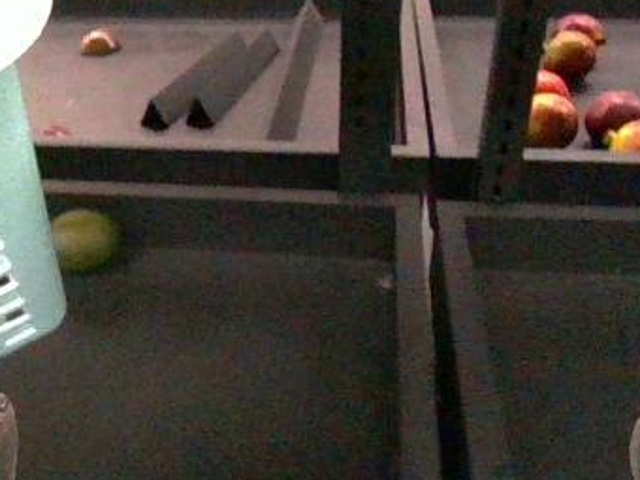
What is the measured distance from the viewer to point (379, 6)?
27.84 inches

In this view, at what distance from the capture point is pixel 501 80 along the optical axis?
29.53 inches

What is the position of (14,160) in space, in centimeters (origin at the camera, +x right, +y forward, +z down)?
(-11.6, 27.6, -3.0)

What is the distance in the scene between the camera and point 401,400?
0.60 metres

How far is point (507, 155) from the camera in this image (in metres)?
0.79

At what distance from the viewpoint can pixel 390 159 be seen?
80.7cm

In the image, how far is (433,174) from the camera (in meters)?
0.85

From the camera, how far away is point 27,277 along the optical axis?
32.3cm

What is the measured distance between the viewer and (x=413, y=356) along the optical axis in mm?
646

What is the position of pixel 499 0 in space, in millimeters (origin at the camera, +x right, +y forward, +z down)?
(167, 718, -223)

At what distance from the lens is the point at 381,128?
78.6 cm

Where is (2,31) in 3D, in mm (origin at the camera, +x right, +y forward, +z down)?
(-106, 244, -70)
